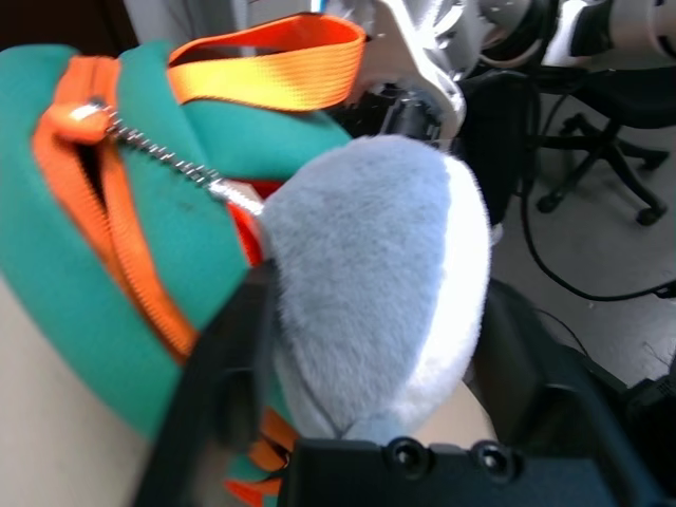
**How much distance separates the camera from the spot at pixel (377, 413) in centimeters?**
Close to 8.9 centimetres.

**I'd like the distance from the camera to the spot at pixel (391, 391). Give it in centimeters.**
Looks like 8.8 centimetres.

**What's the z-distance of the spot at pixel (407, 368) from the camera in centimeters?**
About 8.8 centimetres from the camera.

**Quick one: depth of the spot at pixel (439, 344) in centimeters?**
That's 8.9 centimetres.

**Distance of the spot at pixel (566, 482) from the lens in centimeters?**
Roughly 5.7 centimetres.

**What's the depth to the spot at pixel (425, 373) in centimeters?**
8.8 centimetres.

